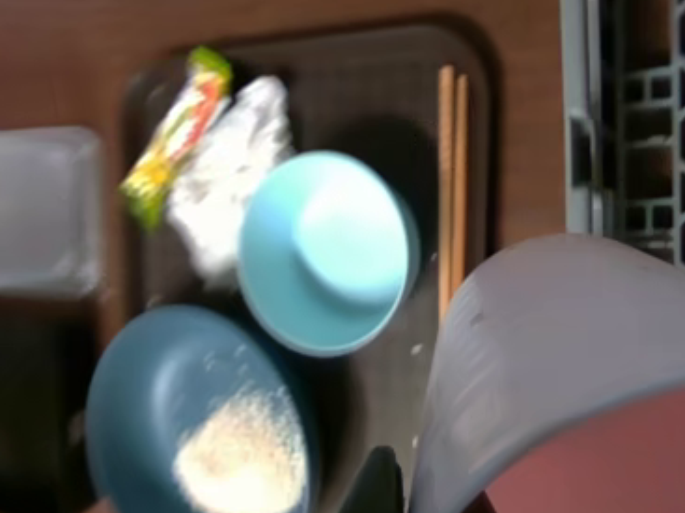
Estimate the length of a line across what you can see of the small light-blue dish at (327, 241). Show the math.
Actual span ≈ 11.6 cm
Edges: (258, 189), (389, 320)
Span in pixels = sqrt((389 - 258)^2 + (320 - 189)^2) = 185 px
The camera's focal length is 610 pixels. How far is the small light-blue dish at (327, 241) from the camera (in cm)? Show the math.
Depth = focal length * actual span / span in pixels = 610 * 11.6 / 185 = 38.2 cm
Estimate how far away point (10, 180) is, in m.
0.54
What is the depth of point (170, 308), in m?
0.41
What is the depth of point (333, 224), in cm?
40.9
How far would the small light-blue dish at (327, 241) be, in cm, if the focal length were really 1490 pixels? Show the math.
Depth = focal length * actual span / span in pixels = 1490 * 11.6 / 185 = 93.4 cm
